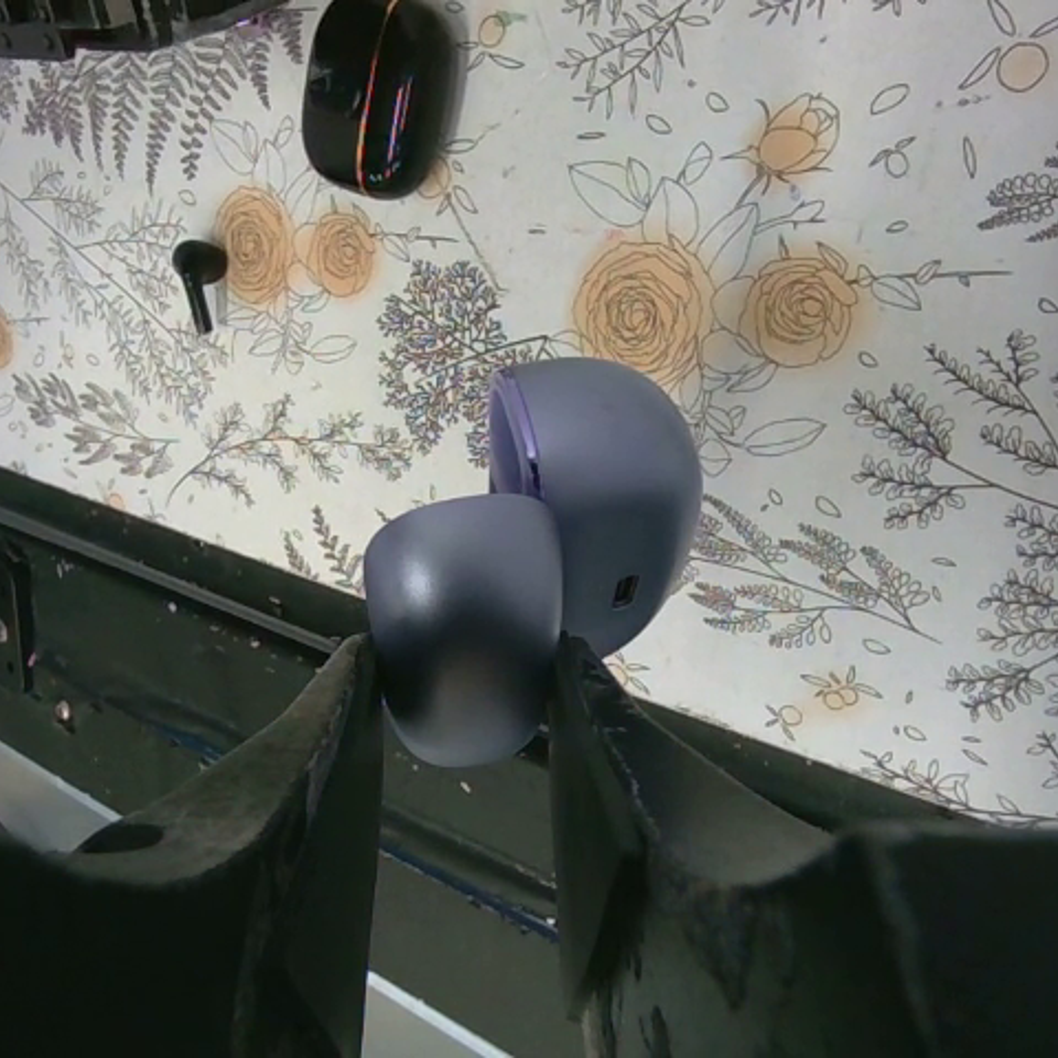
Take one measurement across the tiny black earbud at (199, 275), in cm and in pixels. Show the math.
Actual span: about 3.1 cm
Opposite edges: (199, 241), (199, 333)
Span in the image = 333 - 241 = 92 px
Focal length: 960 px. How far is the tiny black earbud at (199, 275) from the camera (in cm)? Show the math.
Distance from the camera = focal length * actual span / span in the image = 960 * 3.1 / 92 = 32.3 cm
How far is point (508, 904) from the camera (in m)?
0.324
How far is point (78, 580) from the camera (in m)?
0.435
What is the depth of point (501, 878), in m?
0.325
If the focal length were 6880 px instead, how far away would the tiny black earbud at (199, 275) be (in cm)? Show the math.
Distance from the camera = focal length * actual span / span in the image = 6880 * 3.1 / 92 = 231.8 cm
